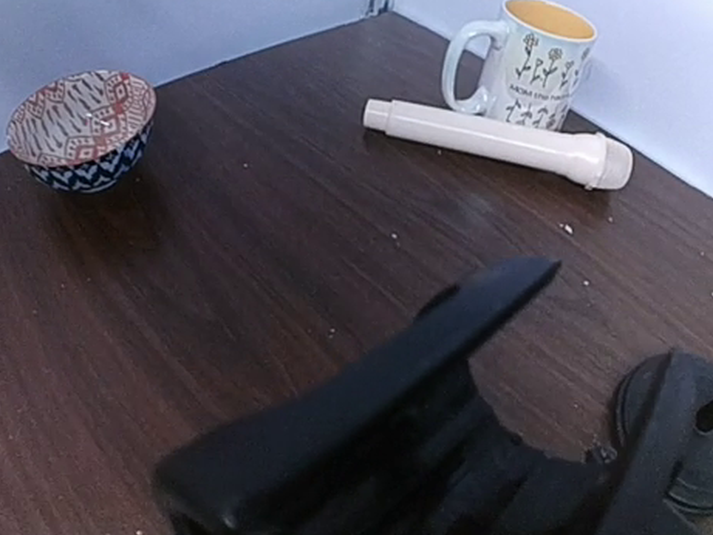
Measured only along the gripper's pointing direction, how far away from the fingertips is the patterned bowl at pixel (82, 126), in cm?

28.8 centimetres

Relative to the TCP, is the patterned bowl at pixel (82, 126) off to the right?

no

